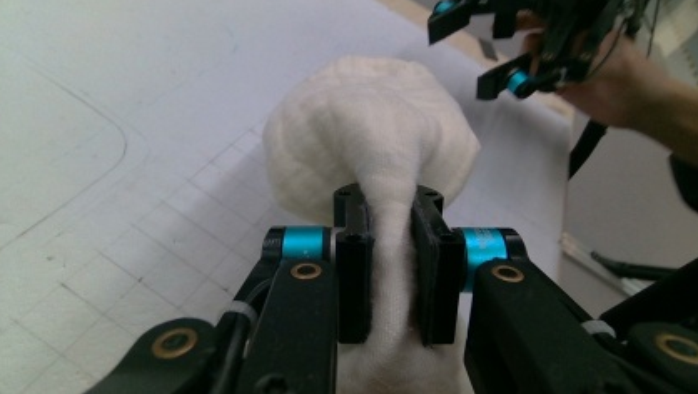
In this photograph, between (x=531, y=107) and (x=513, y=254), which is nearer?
(x=513, y=254)

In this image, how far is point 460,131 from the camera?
159 millimetres

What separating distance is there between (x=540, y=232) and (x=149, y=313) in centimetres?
27.5

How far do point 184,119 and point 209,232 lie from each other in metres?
0.09

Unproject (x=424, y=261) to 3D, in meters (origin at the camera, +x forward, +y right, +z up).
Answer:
(0.084, 0.018, -0.015)

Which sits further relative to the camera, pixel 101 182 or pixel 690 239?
pixel 690 239

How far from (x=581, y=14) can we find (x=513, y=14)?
62mm

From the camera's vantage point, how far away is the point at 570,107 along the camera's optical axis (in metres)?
0.45

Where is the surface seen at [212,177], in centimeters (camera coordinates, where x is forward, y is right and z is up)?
(21.7, -8.2, 1.2)

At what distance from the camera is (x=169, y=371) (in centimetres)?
4.8

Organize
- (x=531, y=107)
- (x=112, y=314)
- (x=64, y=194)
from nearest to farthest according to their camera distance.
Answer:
(x=112, y=314)
(x=64, y=194)
(x=531, y=107)

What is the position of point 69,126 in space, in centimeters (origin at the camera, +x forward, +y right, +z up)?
(20.5, -16.1, 4.1)

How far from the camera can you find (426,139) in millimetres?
131

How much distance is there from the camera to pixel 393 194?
9.8cm

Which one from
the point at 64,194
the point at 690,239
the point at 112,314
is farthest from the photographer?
the point at 690,239

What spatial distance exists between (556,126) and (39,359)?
0.47m

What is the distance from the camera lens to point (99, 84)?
22.8cm

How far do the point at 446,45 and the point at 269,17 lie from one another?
0.21 metres

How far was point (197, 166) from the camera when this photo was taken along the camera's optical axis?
21.8 centimetres

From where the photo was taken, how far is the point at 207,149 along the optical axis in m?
0.23

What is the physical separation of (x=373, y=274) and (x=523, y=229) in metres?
0.24

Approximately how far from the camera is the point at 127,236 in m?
0.18

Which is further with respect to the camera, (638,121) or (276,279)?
(638,121)
